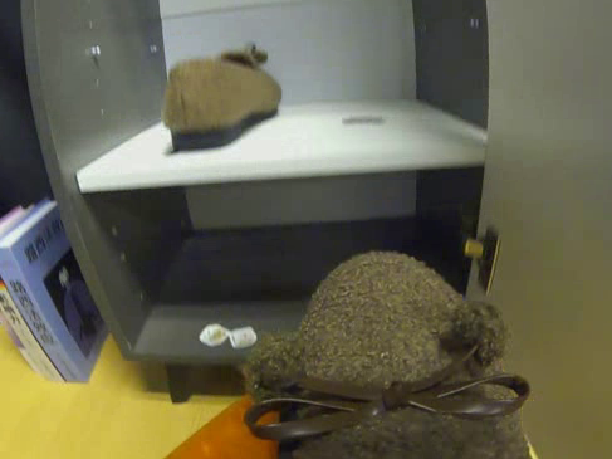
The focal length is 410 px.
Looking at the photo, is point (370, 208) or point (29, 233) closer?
point (29, 233)

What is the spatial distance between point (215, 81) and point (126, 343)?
0.938 feet

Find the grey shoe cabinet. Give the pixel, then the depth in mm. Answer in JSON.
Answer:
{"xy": [88, 77], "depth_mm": 306}

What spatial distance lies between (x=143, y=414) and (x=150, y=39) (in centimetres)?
52.1

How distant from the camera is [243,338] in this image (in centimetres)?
37.6

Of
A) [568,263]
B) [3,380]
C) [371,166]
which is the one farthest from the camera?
[3,380]

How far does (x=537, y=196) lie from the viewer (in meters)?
0.241

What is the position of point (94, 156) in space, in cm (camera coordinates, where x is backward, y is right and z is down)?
(-32.5, -18.7, -7.1)

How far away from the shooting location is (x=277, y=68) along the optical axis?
51.1 centimetres

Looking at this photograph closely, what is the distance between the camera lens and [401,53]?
0.491 metres

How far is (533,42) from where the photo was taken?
20.4cm

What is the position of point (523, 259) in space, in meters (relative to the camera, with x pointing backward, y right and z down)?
(-0.267, 0.156, 0.027)

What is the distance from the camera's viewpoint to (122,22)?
35.8cm

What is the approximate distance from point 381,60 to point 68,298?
1.770 feet

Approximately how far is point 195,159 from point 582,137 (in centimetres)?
26.9

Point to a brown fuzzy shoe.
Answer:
(383, 355)

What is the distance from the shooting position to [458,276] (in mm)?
393

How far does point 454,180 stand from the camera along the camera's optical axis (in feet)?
1.318

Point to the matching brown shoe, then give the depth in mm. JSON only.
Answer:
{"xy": [219, 98], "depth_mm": 315}

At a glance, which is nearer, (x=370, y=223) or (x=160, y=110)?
(x=160, y=110)
